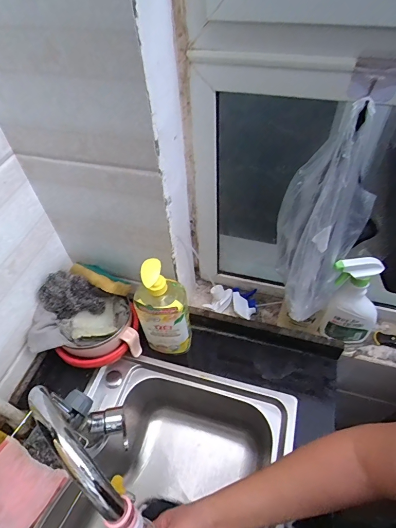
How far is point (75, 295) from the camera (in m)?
0.644
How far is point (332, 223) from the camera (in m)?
0.481
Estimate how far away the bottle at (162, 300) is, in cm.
64.2
